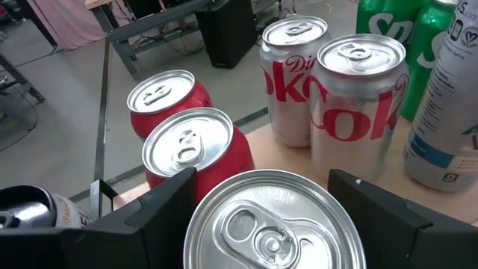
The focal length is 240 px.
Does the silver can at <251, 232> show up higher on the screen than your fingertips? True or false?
false
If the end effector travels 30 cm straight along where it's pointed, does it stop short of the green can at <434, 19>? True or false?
false
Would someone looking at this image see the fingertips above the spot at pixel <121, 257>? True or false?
true
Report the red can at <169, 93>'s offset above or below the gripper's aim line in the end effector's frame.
up 2.5 cm
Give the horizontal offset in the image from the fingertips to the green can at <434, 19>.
right 14.6 cm
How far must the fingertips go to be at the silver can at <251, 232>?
roughly 3.5 cm
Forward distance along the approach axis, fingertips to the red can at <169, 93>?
roughly 8.0 cm
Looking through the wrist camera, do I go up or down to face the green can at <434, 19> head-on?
up
